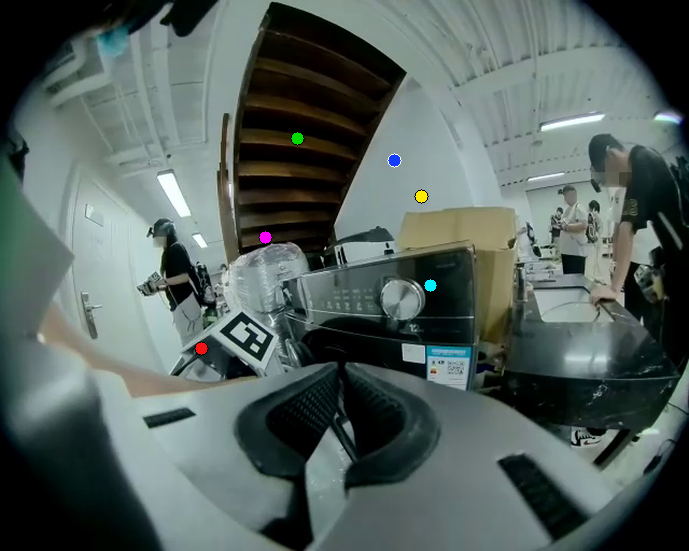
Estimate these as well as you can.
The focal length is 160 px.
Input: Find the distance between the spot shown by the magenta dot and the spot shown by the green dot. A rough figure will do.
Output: roughly 1082 mm
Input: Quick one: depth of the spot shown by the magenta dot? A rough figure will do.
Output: roughly 1726 mm
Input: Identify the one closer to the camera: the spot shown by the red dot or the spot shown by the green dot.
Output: the spot shown by the red dot
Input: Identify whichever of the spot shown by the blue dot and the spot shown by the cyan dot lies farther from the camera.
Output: the spot shown by the blue dot
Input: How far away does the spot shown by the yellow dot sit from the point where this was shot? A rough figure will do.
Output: roughly 1220 mm
